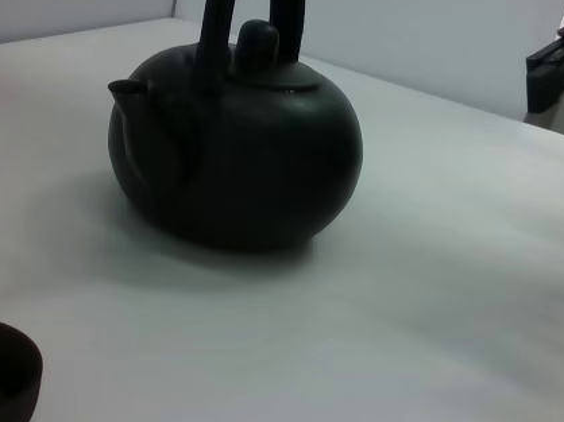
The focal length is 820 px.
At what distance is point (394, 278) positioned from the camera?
1.421 feet

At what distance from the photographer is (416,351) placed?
1.210 ft

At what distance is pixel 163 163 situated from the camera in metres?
0.36

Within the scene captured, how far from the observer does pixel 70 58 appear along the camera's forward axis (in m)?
0.69

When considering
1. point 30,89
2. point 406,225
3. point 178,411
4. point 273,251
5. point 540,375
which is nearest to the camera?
point 178,411

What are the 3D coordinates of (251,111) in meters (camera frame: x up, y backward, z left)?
(0.046, -0.380, 0.014)

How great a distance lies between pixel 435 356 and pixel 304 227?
3.45 inches

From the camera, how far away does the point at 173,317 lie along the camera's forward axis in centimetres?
34.8

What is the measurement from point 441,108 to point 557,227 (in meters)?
0.26

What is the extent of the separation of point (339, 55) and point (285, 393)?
617 mm

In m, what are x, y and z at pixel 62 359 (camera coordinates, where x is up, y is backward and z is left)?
(-0.056, -0.305, 0.082)

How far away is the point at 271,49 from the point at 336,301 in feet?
0.42

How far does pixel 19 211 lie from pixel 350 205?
8.06 inches

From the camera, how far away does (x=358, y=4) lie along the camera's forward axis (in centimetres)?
86.0

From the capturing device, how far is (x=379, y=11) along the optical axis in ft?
2.80

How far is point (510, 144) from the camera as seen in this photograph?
73.2 cm

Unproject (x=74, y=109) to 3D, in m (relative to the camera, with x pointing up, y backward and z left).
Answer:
(0.071, -0.568, 0.144)

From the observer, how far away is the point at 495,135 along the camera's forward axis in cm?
75.2

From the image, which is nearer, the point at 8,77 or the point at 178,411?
the point at 178,411

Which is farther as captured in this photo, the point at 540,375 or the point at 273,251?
the point at 273,251

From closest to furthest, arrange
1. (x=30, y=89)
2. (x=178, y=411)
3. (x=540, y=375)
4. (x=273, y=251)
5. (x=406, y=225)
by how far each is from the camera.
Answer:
(x=178, y=411) < (x=540, y=375) < (x=273, y=251) < (x=406, y=225) < (x=30, y=89)

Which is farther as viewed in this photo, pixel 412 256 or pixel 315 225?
pixel 412 256

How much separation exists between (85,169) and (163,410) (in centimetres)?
22.1
